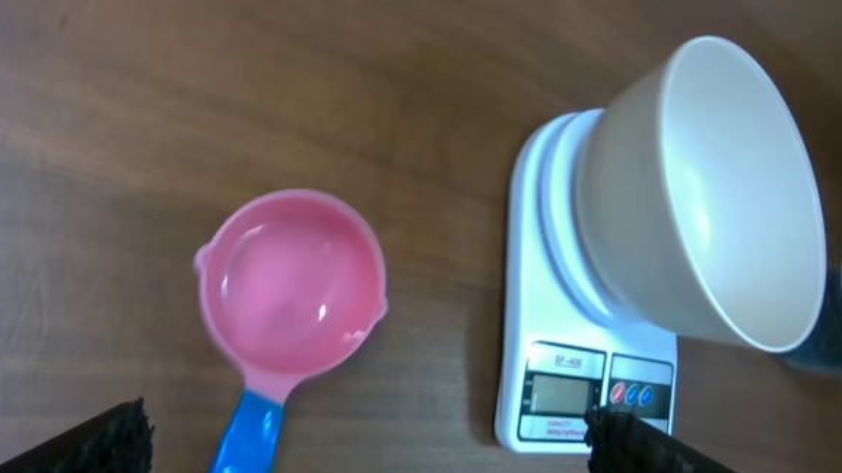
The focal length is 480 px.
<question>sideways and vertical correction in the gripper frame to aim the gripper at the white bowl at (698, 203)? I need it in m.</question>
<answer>The in-plane displacement from the gripper axis to the white bowl at (698, 203) amounts to 0.219 meters to the right and 0.033 meters down.</answer>
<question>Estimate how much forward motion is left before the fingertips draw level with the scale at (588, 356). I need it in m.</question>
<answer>Along where the gripper points, the separation between its tips and the scale at (588, 356) is 0.159 meters.</answer>
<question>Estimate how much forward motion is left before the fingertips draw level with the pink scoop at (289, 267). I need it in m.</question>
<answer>Along where the gripper points, the separation between its tips and the pink scoop at (289, 267) is 0.119 meters.</answer>
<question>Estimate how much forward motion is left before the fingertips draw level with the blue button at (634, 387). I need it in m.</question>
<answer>Along where the gripper points, the separation between its tips and the blue button at (634, 387) is 0.167 meters.</answer>
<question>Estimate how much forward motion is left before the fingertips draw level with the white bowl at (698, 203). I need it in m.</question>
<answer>Along where the gripper points, the separation between its tips and the white bowl at (698, 203) is 0.239 meters.</answer>
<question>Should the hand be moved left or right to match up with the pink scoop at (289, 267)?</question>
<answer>Relative to the end effector, the pink scoop at (289, 267) falls on the left.</answer>
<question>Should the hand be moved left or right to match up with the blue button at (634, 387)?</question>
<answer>Relative to the gripper, the blue button at (634, 387) is on the right.</answer>
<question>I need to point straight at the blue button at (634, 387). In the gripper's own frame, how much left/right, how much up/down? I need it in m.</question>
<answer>In the gripper's own frame, pointing the fingers straight at the blue button at (634, 387) calls for a shift of 0.164 meters to the right and 0.133 meters down.</answer>
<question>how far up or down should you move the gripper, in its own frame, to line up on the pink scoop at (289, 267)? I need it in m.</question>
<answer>For the arm to point straight at the pink scoop at (289, 267), its up/down shift in the gripper frame is 0.023 meters down.</answer>
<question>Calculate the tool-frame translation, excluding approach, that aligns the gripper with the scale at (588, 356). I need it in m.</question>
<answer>The in-plane displacement from the gripper axis to the scale at (588, 356) amounts to 0.125 meters to the right and 0.102 meters down.</answer>
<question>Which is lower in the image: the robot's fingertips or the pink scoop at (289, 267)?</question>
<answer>In the image, the robot's fingertips appear lower than the pink scoop at (289, 267).</answer>
